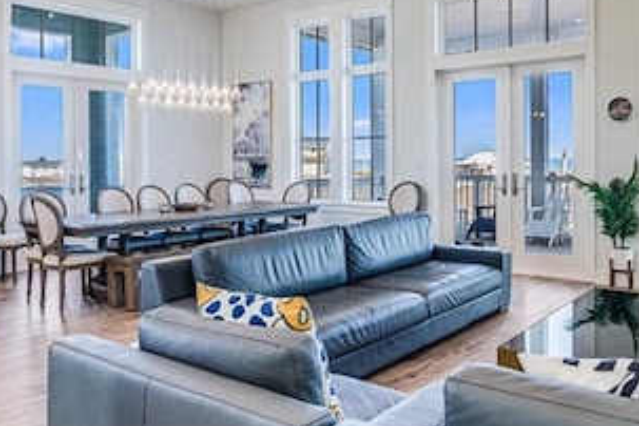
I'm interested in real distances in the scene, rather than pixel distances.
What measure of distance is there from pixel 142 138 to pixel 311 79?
236 centimetres

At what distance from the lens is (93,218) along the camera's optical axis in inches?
232

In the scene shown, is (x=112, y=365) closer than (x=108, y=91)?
Yes

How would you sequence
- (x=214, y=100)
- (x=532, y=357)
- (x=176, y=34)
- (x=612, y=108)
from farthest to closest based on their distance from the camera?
(x=176, y=34), (x=214, y=100), (x=612, y=108), (x=532, y=357)

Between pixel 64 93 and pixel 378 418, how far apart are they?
705 centimetres

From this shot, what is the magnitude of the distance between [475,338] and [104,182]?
558 cm

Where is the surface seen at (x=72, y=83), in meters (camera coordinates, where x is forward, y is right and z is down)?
(7.94, -2.96, -1.58)

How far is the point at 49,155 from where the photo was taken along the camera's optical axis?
7774 mm

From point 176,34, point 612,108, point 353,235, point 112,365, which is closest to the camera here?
point 112,365

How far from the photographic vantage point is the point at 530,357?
148 centimetres

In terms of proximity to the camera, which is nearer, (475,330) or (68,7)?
(475,330)

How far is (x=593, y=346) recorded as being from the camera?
320cm

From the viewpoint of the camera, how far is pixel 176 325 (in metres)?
1.93

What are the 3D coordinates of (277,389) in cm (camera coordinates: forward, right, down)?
(165, -10, 43)

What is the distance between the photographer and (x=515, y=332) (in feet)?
15.3

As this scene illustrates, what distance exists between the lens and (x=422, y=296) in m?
4.08

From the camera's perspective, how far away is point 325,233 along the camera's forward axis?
430 cm

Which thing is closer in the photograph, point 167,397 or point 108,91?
point 167,397

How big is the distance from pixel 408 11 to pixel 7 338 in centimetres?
547

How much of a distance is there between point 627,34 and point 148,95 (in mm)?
4744

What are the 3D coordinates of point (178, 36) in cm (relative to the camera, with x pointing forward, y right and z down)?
(897, -193, -243)

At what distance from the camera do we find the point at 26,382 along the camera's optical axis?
3844mm

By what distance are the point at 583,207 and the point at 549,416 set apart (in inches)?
230
